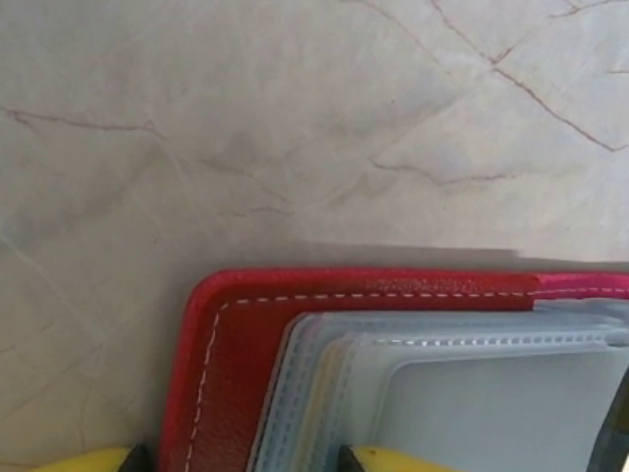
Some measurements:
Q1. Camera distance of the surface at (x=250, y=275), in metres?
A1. Approximately 0.082 metres

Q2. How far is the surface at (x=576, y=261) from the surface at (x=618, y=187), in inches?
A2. Approximately 0.5 inches

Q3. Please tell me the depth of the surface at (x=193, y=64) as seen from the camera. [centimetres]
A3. Approximately 7.1 centimetres

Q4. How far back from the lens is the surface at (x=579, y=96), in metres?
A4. Approximately 0.100 metres

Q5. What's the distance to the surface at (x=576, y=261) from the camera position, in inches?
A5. Approximately 4.5 inches

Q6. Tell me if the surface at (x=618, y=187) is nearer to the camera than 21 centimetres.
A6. Yes

